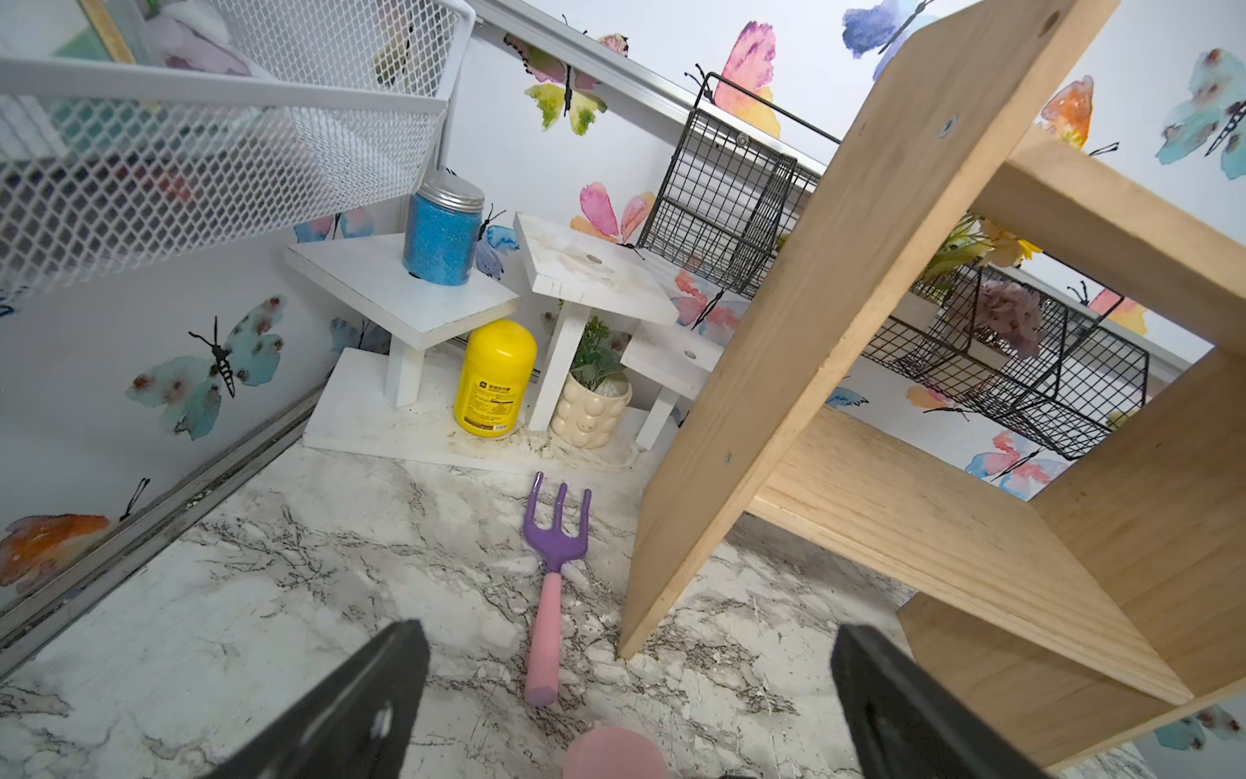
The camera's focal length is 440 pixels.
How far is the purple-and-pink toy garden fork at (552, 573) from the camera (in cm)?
40.5
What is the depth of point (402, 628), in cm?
9.1
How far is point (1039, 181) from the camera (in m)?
0.187
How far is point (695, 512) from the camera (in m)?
0.345
